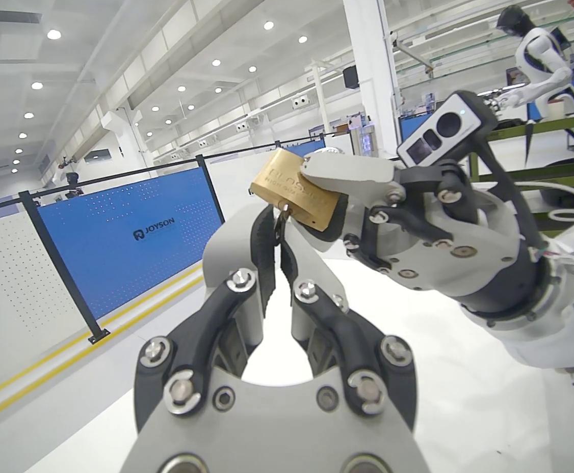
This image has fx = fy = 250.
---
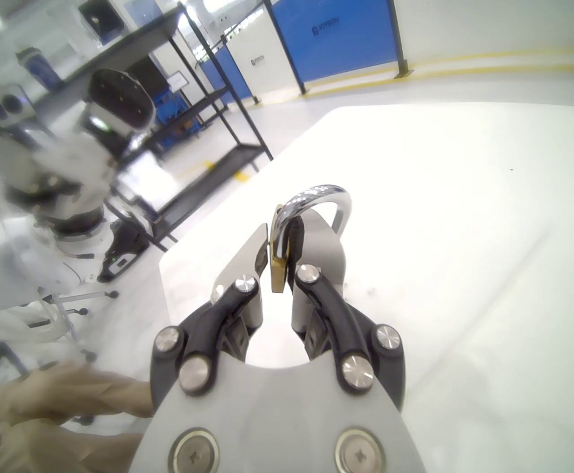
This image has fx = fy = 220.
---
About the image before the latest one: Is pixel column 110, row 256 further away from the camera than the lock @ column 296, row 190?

Yes

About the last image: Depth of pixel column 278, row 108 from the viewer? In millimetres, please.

Somewhere near 3149 mm.

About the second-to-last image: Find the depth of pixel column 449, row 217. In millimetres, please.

121 mm, roughly.

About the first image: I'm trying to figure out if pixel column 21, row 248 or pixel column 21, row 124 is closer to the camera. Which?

Should be pixel column 21, row 248.

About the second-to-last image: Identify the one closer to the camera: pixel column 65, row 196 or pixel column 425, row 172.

Pixel column 425, row 172 is in front.

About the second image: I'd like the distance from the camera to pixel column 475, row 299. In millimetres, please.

Depth: 170 mm.

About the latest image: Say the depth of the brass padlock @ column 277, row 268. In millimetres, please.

About 115 mm from the camera.

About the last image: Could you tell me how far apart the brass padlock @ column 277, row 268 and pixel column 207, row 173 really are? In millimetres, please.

Best guess: 1363 mm.

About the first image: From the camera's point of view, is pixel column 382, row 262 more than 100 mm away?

Yes

